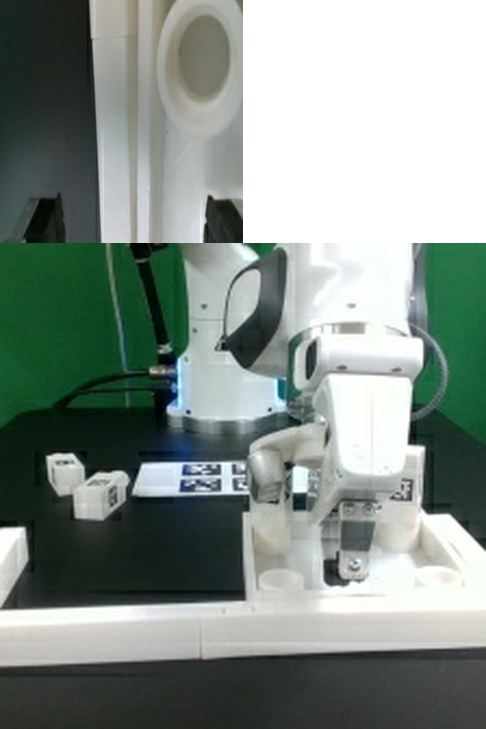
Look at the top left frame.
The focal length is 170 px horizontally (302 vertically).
Prompt: does the camera sit more than 20 centimetres from the round corner socket near [201, 60]
Reply YES or NO.
Response: NO.

Prompt: ok so the point at [13, 30] and the point at [100, 71], which one is further away from the camera in this shot
Response: The point at [13, 30].

Prompt: Order the point at [228, 97] and the point at [118, 193] by distance to the camera: which is closest?
Response: The point at [228, 97].

